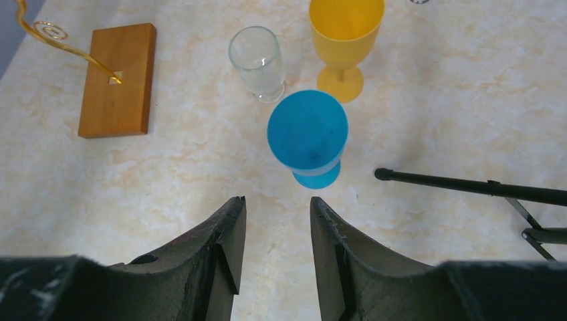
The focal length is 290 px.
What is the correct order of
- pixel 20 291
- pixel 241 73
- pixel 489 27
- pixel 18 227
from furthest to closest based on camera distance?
pixel 18 227 > pixel 489 27 > pixel 241 73 > pixel 20 291

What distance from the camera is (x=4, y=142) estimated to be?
1.765ft

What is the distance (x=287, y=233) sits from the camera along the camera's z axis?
0.429 m

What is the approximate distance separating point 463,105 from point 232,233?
457 millimetres

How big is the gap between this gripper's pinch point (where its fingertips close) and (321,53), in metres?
0.259

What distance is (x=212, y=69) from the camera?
0.511 meters

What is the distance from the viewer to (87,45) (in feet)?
1.850

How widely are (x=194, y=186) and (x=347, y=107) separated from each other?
0.276m

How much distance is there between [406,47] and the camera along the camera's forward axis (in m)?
0.471

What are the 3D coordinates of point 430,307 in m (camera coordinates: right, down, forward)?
(0.018, 0.018, 0.036)

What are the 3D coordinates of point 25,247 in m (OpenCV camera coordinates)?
(-0.436, 0.144, 0.483)

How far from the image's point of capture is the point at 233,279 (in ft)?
0.363

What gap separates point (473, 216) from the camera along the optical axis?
15.73 inches

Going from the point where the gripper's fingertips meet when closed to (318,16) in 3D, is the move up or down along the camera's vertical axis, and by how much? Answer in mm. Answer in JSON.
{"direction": "up", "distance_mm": 190}

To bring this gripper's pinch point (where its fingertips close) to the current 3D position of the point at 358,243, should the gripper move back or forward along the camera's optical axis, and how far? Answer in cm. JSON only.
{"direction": "back", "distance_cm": 6.1}

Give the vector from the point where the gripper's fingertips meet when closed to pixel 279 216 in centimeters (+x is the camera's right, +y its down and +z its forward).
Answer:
(-0.3, 6.1, 28.8)

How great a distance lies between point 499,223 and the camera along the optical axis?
0.393m

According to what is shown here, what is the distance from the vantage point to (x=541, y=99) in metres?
0.423

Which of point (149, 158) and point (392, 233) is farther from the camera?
point (149, 158)

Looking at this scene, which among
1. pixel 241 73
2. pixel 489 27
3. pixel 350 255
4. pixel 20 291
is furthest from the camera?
pixel 489 27

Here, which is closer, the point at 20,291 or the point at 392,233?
the point at 20,291

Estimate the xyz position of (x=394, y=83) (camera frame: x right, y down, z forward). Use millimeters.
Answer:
(177, -126, 460)

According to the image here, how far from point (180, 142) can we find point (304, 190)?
0.734 ft

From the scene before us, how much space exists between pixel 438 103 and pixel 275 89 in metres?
0.252

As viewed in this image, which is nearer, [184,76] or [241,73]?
[241,73]

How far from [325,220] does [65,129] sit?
1.957 ft

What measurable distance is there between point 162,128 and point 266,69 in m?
0.233
